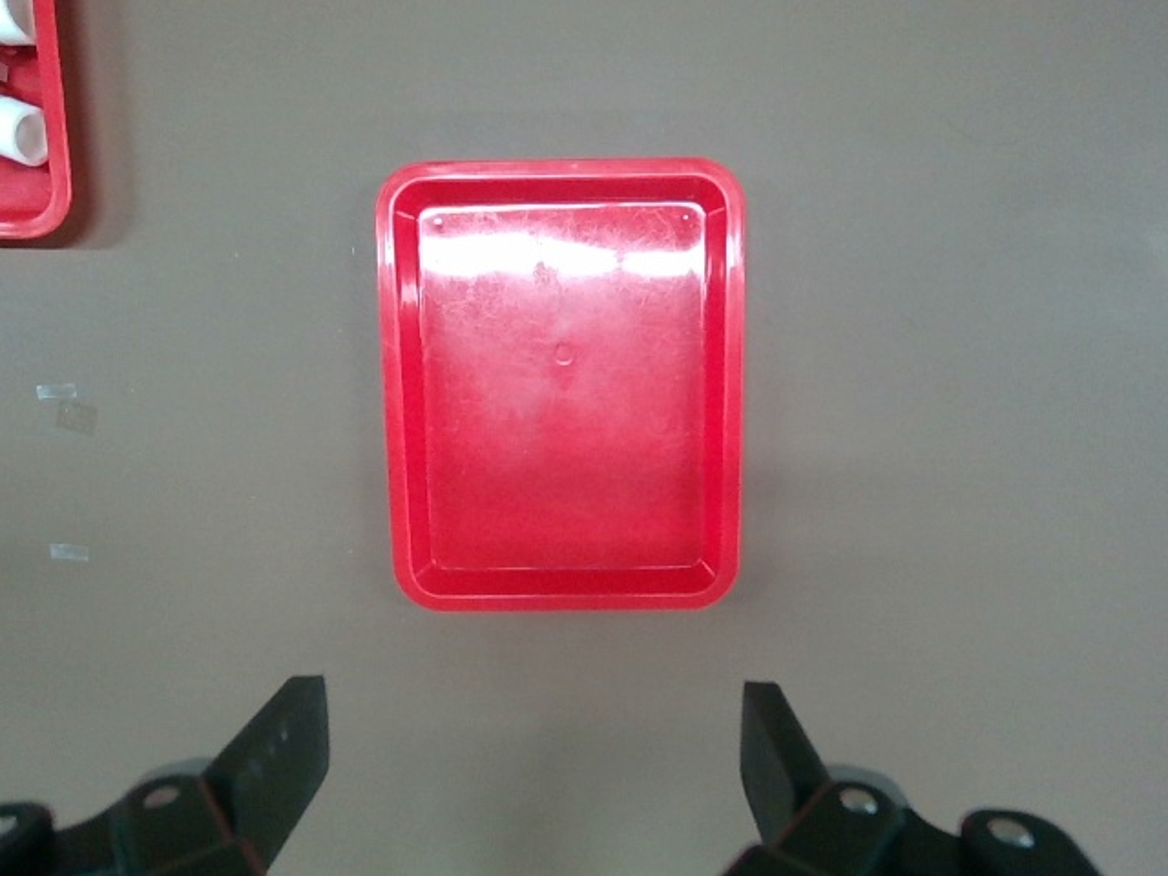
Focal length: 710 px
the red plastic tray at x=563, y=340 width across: 0.263 m
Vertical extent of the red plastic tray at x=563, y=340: 0.032 m
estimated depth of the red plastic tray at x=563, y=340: 0.544 m
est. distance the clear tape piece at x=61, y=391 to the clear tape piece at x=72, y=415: 0.020 m
